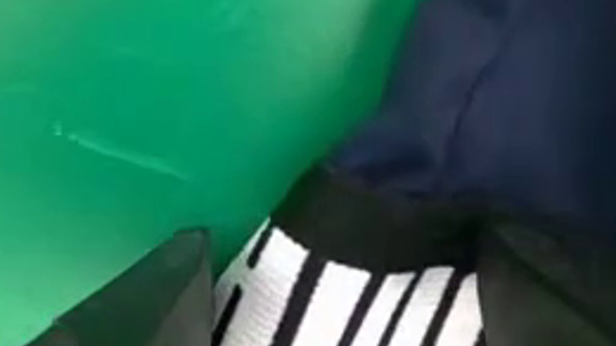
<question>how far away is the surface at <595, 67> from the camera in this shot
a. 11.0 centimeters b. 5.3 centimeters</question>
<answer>a.</answer>
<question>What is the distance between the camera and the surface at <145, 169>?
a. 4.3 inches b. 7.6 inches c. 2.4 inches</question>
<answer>a.</answer>
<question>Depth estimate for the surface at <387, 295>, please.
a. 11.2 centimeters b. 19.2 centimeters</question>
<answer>a.</answer>
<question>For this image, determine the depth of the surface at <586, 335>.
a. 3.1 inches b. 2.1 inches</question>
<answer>a.</answer>
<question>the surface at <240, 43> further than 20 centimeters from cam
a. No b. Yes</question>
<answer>a.</answer>
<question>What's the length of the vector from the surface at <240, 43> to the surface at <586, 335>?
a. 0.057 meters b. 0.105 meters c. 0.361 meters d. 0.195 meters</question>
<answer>a.</answer>
